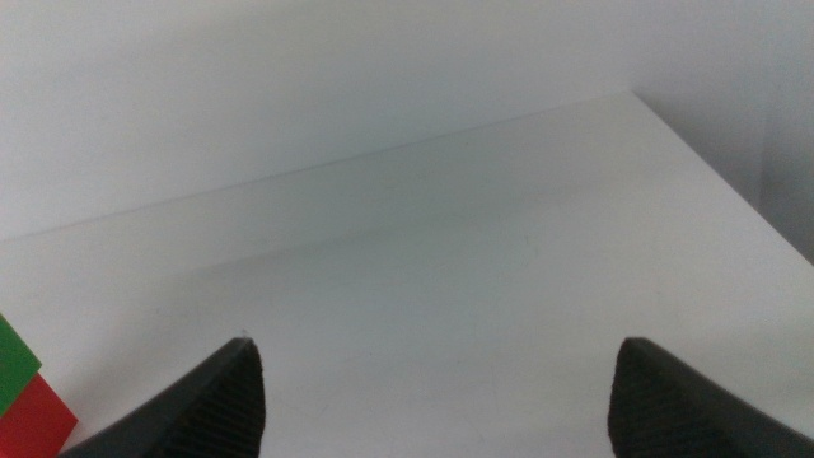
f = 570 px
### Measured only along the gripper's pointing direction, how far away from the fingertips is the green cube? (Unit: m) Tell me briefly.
Estimated 0.185 m.

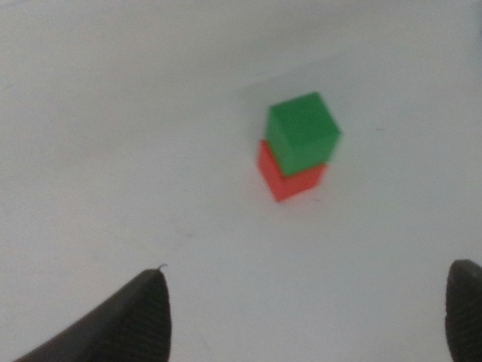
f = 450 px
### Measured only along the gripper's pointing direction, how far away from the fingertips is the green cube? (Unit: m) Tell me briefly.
Estimated 0.276 m.

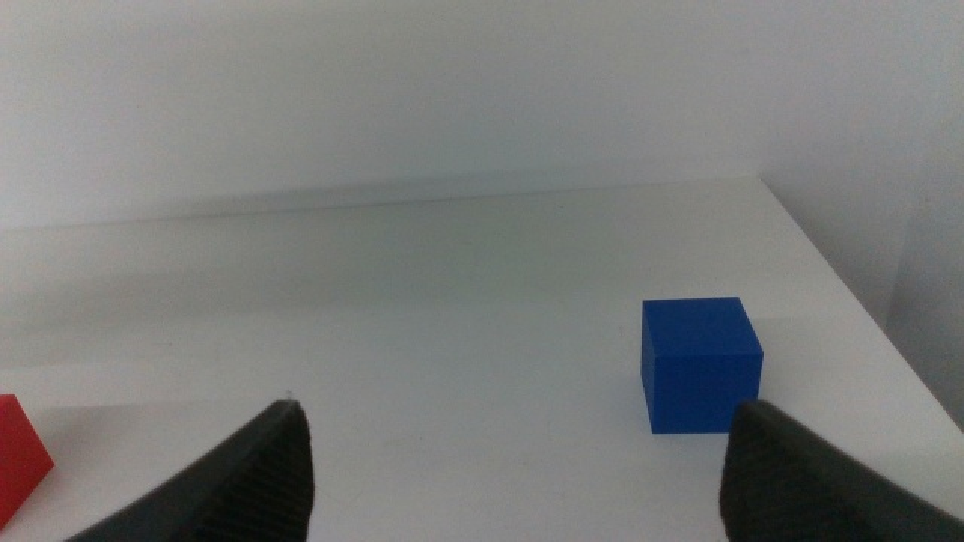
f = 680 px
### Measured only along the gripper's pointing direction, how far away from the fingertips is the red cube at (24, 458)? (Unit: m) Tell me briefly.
Estimated 0.189 m.

